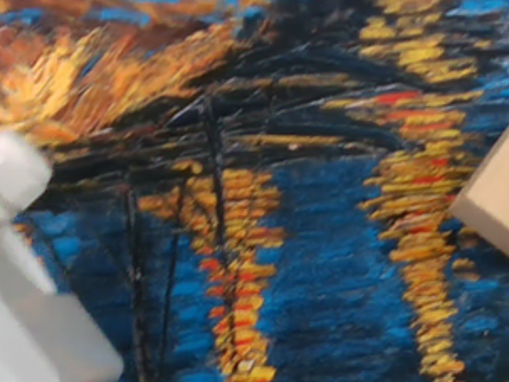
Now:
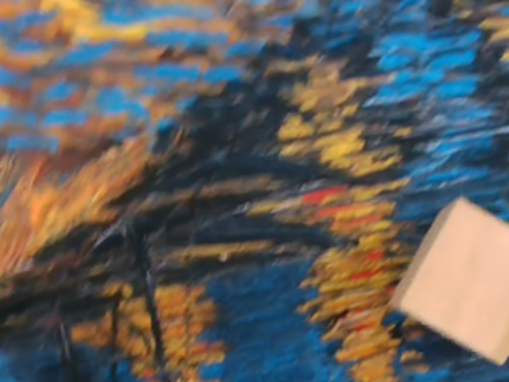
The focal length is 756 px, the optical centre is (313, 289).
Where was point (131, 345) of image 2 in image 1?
[194, 221]
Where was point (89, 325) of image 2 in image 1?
[157, 198]
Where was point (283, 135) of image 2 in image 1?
[365, 35]
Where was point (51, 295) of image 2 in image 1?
[124, 162]
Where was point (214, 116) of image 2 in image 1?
[301, 9]
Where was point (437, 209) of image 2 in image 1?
[507, 121]
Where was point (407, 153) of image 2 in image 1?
[483, 66]
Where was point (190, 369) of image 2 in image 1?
[248, 250]
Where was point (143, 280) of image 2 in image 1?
[213, 159]
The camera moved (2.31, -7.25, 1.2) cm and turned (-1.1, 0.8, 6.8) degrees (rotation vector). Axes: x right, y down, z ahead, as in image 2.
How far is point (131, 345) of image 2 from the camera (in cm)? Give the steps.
Same point in image 1: (194, 221)
Lens distortion: small
Without the rotation = (194, 221) rotated by (1.1, -0.8, -6.8) degrees = (175, 221)
Shift in y = 221 − 345 = -124 px
Pixels from centre = 221 − 289 = -68 px
Depth = (focal length × move down − pixels from centre × move ahead) ÷ shift = (756 × (-7.25) − (-68) × 1.2) ÷ (-124) = (-5481 − (-81.6)) ÷ (-124) = -5399.4 ÷ (-124) = 43.5 cm
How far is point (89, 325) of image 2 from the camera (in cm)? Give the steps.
Same point in image 1: (157, 198)
Lens distortion: small
Without the rotation = (157, 198) rotated by (1.1, -0.8, -6.8) degrees = (135, 203)
Shift in y = 203 − 325 = -122 px
Pixels from centre = 203 − 289 = -86 px
Depth = (focal length × move down − pixels from centre × move ahead) ÷ shift = (756 × (-7.25) − (-86) × 1.2) ÷ (-122) = (-5481 − (-103.2)) ÷ (-122) = -5377.8 ÷ (-122) = 44.1 cm
